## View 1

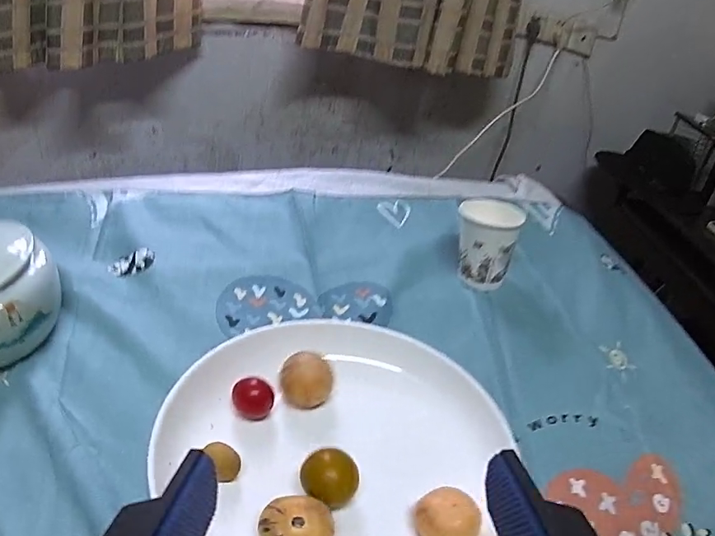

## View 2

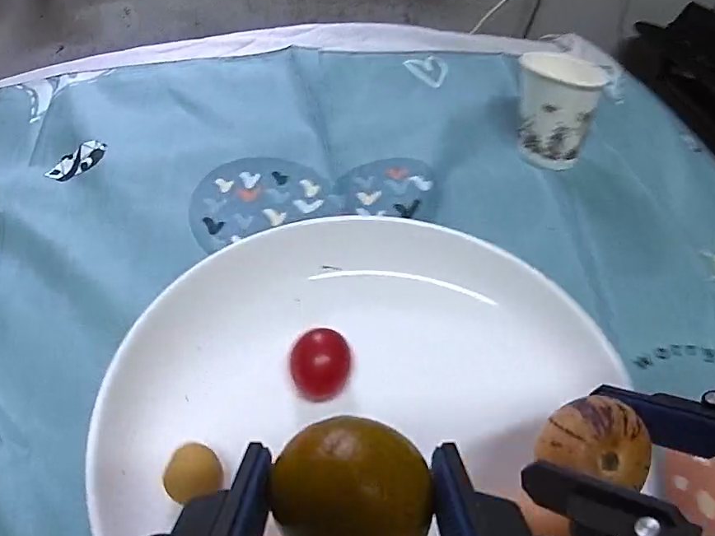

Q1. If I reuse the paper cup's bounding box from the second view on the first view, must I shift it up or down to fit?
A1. down

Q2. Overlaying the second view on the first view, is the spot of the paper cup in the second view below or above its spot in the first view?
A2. above

